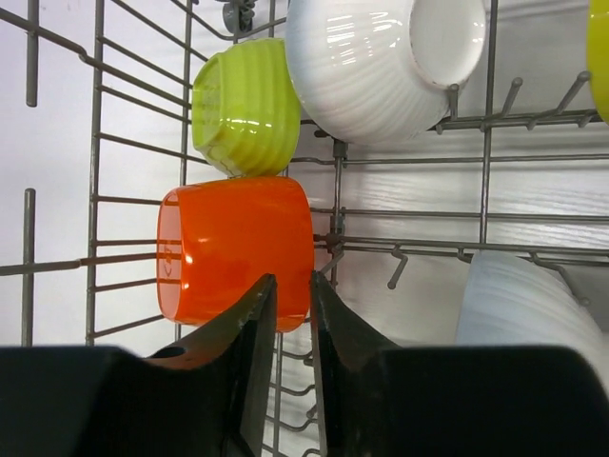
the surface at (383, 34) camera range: 17.8 centimetres
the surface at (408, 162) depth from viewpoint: 30.7 centimetres
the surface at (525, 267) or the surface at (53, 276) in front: the surface at (525, 267)
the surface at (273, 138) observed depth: 24.9 centimetres
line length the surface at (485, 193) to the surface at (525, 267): 9.7 centimetres
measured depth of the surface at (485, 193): 26.1 centimetres
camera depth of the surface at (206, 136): 26.4 centimetres
